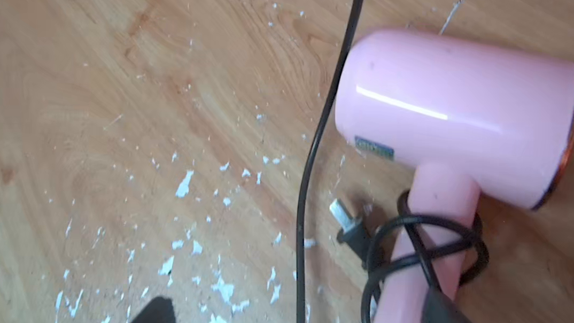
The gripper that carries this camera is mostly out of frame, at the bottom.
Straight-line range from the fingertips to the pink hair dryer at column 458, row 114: 15 cm.
